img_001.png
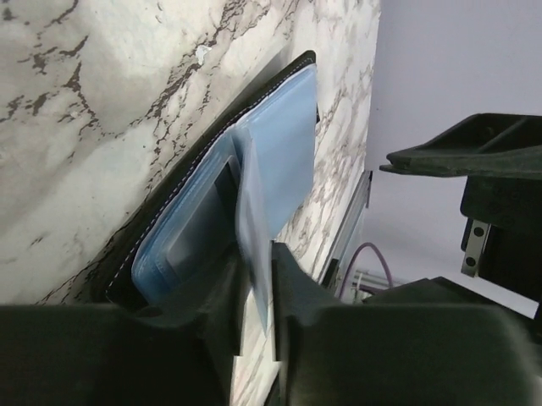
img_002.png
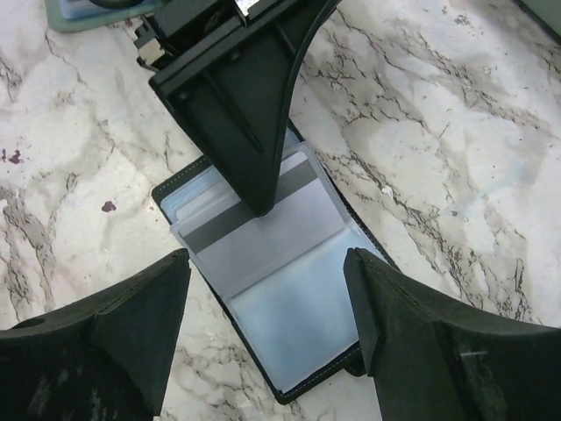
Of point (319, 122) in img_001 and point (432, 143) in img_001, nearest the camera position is point (432, 143) in img_001.
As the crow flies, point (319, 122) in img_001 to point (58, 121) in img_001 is 8.9 inches.
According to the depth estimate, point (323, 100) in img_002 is 9.3 inches from the camera.
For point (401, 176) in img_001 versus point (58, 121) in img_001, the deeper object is point (401, 176) in img_001.
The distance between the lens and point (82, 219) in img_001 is 3.6 inches.
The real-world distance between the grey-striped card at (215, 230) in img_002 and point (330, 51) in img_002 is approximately 5.8 inches.
